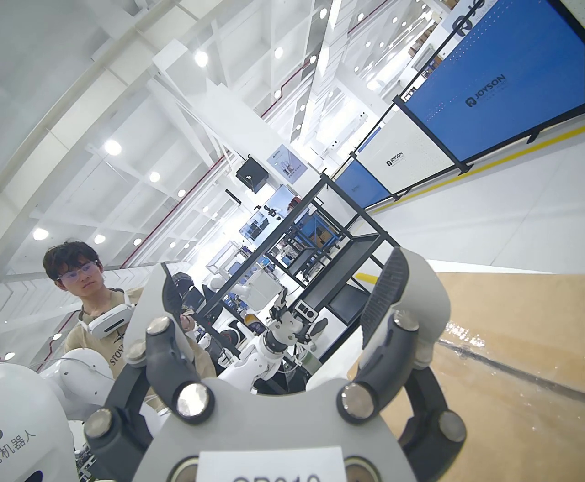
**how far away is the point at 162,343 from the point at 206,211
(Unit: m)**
5.743 m

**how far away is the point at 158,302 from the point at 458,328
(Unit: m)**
0.336 m

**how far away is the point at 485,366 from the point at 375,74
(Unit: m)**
6.419 m

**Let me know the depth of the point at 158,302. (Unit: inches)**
3.5 in

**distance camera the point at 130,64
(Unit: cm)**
248.8 cm

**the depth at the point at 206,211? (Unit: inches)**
214.1 in

